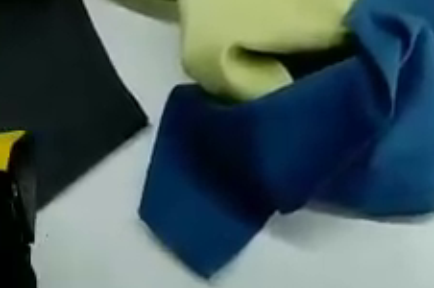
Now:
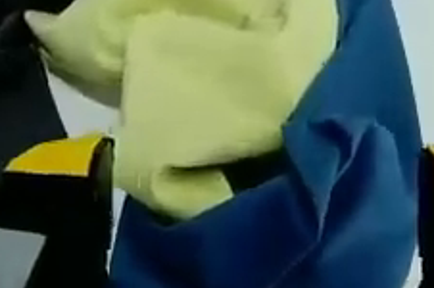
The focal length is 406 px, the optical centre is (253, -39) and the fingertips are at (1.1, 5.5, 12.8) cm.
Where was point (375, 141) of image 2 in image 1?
[425, 48]
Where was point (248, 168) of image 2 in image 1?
[306, 59]
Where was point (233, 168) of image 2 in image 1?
[292, 58]
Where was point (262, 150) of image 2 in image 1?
[318, 45]
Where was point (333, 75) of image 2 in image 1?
out of view
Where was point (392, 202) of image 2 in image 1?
out of view
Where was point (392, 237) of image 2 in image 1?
out of view
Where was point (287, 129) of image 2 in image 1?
[349, 20]
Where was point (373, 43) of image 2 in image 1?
out of view
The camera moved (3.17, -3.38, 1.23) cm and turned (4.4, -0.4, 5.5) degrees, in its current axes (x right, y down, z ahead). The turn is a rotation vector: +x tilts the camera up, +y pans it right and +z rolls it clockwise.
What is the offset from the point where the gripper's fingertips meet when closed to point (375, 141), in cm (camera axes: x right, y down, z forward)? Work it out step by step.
Match in image 1: (425, 48)
Lens distortion: too large to triangulate
Depth: about 15.3 cm
Right of the camera: about 5.1 cm
Down from the camera: about 7.6 cm
Offset = (right, down, depth) - fingertips = (5.1, 7.6, 15.3) - (1.1, 5.5, 12.8) = (4.0, 2.1, 2.5) cm
Is that point where the fingertips would close? no
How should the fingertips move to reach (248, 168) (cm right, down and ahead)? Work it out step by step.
Match in image 1: (306, 59)
Lens distortion: too large to triangulate
Depth: about 15.8 cm
Right of the camera: about -0.2 cm
Down from the camera: about 8.8 cm
Offset = (right, down, depth) - fingertips = (-0.2, 8.8, 15.8) - (1.1, 5.5, 12.8) = (-1.3, 3.3, 3.0) cm
Is that point where the fingertips would close? no
